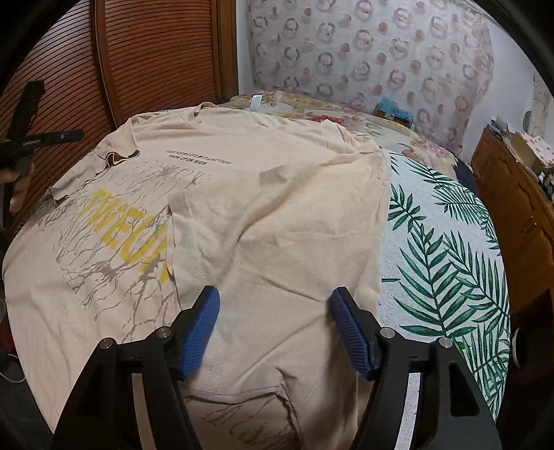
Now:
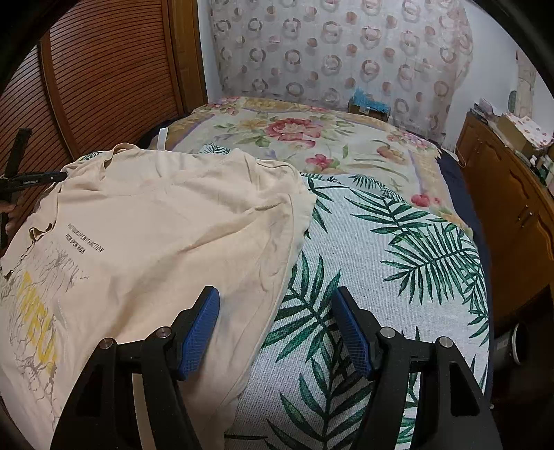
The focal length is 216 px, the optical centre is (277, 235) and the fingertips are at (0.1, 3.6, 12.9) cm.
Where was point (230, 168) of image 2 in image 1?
[326, 130]
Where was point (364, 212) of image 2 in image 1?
[416, 170]
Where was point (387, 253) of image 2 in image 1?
[433, 192]
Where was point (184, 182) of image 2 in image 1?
[293, 132]
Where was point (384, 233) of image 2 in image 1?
[429, 182]
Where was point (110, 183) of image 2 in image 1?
[209, 127]
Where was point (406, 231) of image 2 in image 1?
[441, 185]
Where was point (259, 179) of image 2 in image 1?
[351, 140]
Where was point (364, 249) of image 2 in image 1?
[421, 187]
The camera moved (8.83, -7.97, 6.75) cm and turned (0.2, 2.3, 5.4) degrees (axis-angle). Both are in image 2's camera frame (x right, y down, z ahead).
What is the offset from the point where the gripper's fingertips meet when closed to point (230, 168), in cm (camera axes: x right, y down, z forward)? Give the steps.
In image 1: (326, 130)
Lens distortion: too large to triangulate
Estimated depth ≈ 19.4 cm
Right of the camera ≈ -4.5 cm
Down from the camera ≈ -6.4 cm
From the fingertips = (right, down, depth) - fingertips = (-4.5, -6.4, 19.4) - (0.1, 3.6, 12.9) = (-4.6, -10.0, 6.5) cm
Between the fingers? no
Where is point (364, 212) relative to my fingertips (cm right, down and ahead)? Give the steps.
In image 1: (416, 170)
Lens distortion: too large to triangulate
Estimated depth ≈ 16.4 cm
Right of the camera ≈ 7.0 cm
Down from the camera ≈ -1.9 cm
From the fingertips = (right, down, depth) - fingertips = (7.0, -1.9, 16.4) - (0.1, 3.6, 12.9) = (6.9, -5.5, 3.5) cm
Between the fingers? no
